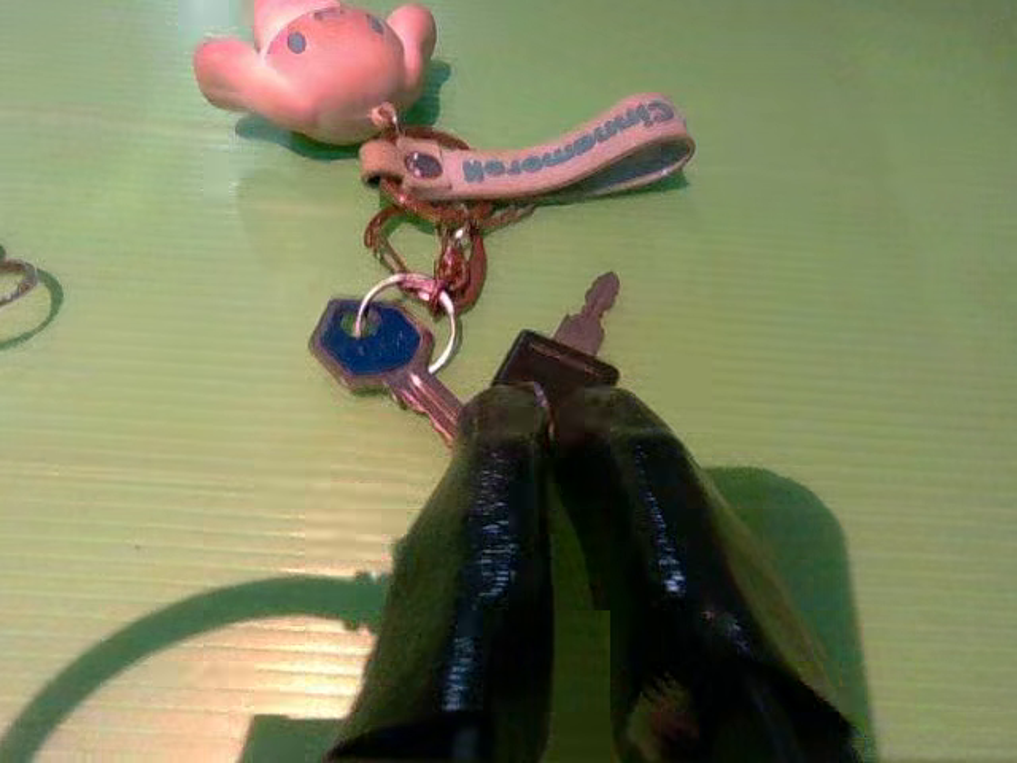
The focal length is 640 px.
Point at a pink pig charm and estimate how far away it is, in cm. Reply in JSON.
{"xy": [313, 59], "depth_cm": 13.1}
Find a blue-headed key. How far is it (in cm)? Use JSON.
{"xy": [375, 345], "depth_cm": 11.8}
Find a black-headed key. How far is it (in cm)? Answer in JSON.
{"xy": [553, 358], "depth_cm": 11.9}
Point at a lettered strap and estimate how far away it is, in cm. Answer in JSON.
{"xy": [541, 164], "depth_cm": 13.9}
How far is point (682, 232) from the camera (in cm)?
14.3
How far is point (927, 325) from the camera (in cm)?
13.5
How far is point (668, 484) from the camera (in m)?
0.07
